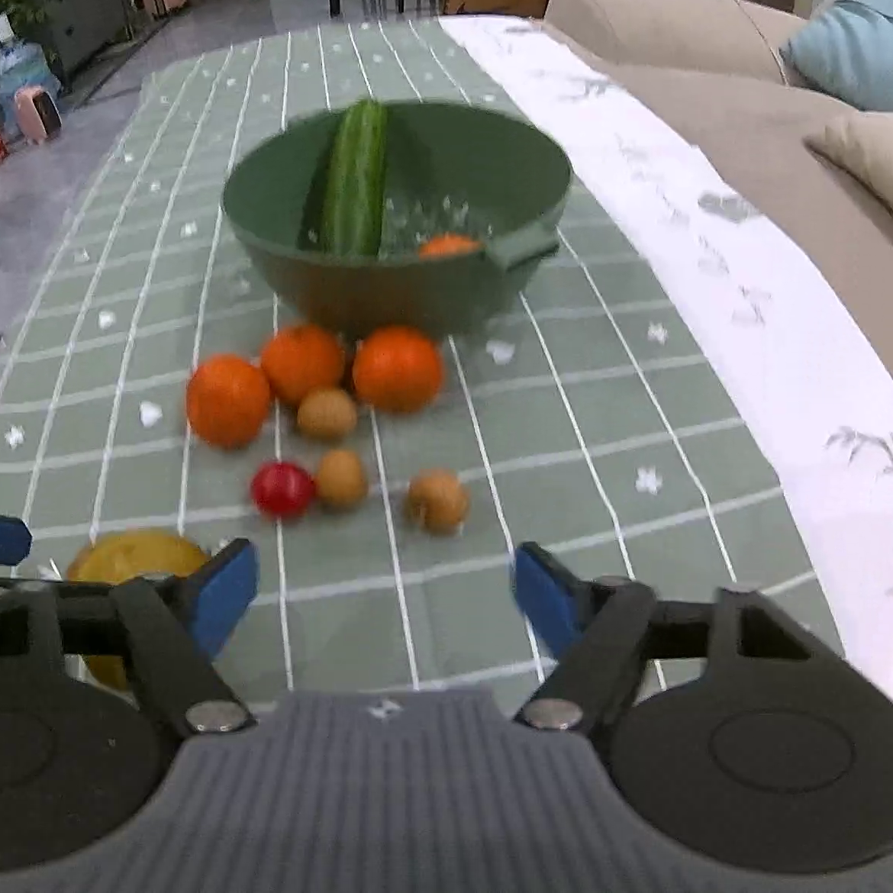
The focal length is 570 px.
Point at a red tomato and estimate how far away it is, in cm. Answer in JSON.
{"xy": [282, 489], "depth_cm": 24.4}
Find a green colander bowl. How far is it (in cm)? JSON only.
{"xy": [273, 260], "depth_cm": 25.6}
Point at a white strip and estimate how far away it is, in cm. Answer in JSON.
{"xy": [777, 390], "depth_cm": 27.5}
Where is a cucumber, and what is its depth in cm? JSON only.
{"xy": [353, 184], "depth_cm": 32.0}
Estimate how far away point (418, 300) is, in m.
0.257
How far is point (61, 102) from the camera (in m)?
2.087
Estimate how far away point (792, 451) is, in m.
0.250
